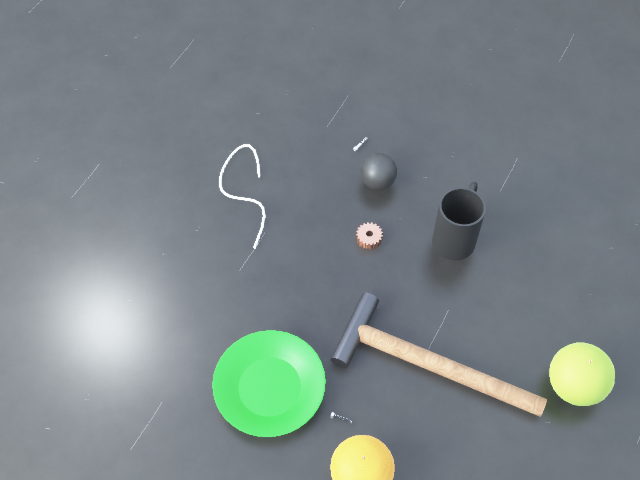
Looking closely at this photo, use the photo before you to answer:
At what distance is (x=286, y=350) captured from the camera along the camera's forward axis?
3.881 ft

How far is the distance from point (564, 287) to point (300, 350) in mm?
397

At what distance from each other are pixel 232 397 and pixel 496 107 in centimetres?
65.3

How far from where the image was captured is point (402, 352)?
3.829 feet

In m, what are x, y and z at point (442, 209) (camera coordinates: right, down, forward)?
(0.179, -0.044, 1.242)

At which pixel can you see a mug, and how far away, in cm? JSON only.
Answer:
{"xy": [459, 211], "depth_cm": 126.4}

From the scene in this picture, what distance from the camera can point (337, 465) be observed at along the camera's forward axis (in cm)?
104.9

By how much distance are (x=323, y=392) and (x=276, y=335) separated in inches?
4.20

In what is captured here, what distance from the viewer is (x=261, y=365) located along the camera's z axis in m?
1.179

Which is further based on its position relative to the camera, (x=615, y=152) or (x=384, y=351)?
(x=615, y=152)

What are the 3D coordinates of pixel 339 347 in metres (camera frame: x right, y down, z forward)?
(0.027, 0.148, 1.169)

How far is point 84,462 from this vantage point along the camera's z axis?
111.5 cm

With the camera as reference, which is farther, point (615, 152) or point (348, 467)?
point (615, 152)

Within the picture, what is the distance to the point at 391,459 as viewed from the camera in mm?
1059

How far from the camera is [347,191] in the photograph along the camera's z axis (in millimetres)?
1331

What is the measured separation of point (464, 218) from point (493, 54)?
14.23 inches

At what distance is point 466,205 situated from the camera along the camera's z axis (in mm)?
1246

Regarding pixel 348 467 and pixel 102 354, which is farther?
pixel 102 354
